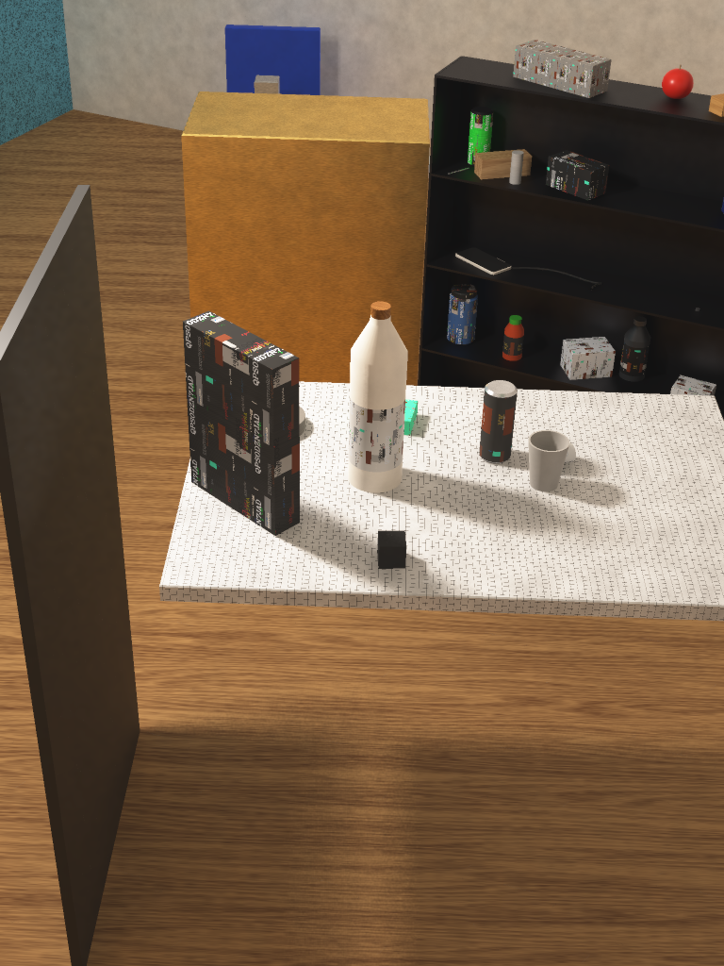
<question>What's the as-the-crow-flies distance from the spot at (491, 946) to the cup seen at (547, 458)?</question>
<answer>Looks like 0.99 m.</answer>
<question>Let me know the depth of the cup seen at (547, 458).</question>
<answer>Close to 2.15 m.</answer>
<question>Which is the far one, the spot at (641, 319) or the block seen at (391, 550)?</question>
<answer>Farther: the spot at (641, 319)</answer>
<question>I need the actual distance from the bottle seen at (377, 405) to the box seen at (243, 421), not the on-screen one.</question>
<answer>Close to 0.21 m.</answer>
